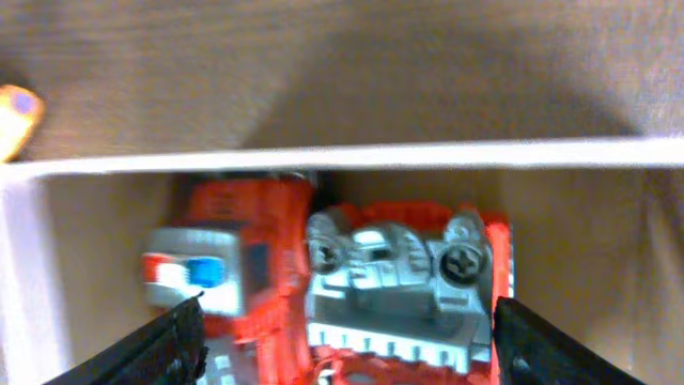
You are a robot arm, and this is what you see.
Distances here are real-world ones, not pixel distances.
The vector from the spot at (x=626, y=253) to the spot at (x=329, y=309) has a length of 11.6 cm.
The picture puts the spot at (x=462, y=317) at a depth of 9.0 cm.
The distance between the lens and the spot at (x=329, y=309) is 10.2 cm.
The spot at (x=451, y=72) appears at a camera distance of 14.4 cm.
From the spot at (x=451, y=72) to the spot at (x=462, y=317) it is 10.0 cm.
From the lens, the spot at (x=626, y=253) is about 13.0 cm away.
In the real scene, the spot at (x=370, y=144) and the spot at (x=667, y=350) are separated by 13.9 cm, point to point.
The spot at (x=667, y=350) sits 12.9 cm from the camera.
